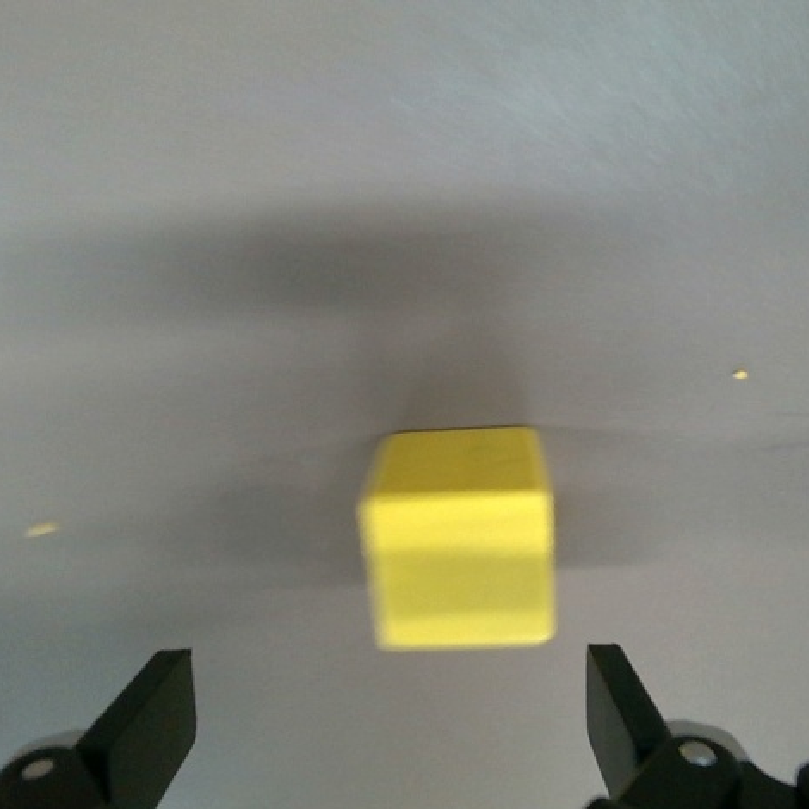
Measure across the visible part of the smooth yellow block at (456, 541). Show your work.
Actual span ≈ 6.7 cm
Edge pixels: (451, 431), (462, 646)
Span in pixels = √((462 - 451)² + (646 - 431)²) = 215 px
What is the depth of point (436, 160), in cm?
19.7
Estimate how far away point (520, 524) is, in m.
0.183
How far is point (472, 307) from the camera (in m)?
0.211
